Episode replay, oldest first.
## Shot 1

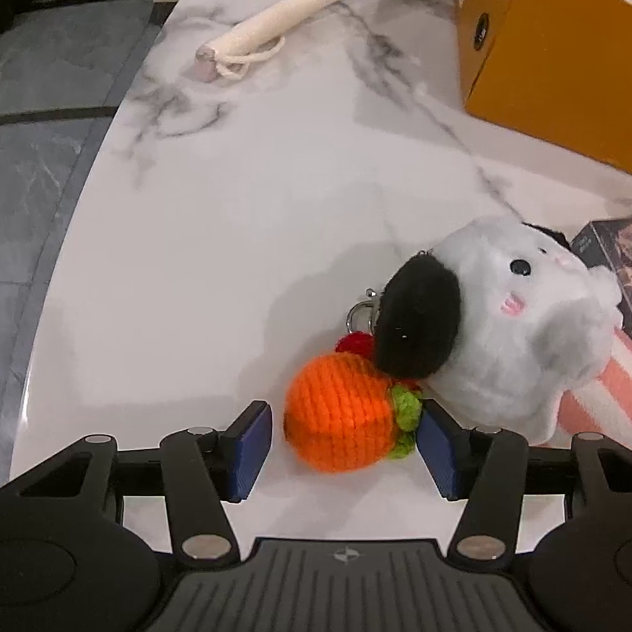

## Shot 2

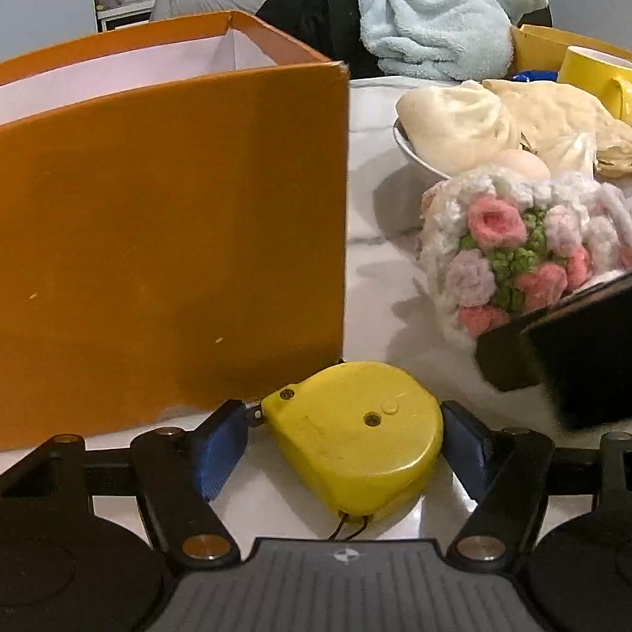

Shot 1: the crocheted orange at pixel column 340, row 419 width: 3cm.
